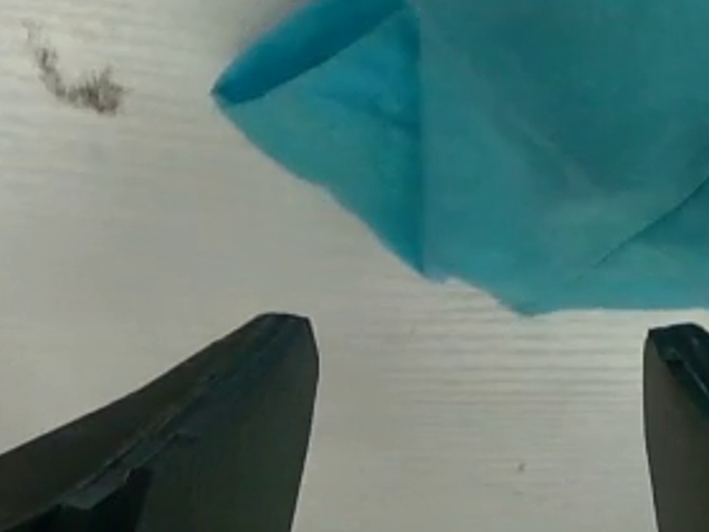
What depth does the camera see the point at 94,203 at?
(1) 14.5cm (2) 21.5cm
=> 2
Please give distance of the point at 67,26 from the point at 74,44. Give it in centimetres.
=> 0.4cm
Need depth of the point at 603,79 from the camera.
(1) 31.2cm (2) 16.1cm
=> 2
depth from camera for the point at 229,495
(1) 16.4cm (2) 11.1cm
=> 2
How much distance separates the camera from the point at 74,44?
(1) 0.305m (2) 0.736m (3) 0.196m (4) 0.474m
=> 3
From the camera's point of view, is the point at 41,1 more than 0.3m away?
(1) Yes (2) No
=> 2
